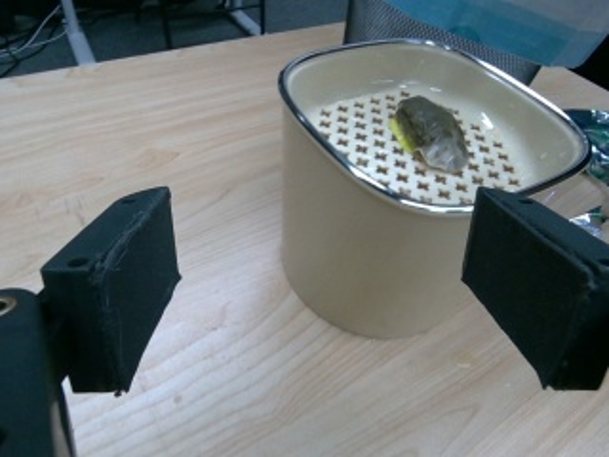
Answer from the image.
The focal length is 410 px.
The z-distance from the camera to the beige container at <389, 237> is 0.19 m.
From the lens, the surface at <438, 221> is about 0.17 m away.
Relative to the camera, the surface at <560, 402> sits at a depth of 0.26 m.
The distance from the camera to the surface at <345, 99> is 0.26 m.
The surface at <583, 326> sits 0.07 m from the camera.
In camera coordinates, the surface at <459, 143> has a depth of 0.23 m.
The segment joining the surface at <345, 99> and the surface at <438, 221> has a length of 0.12 m.
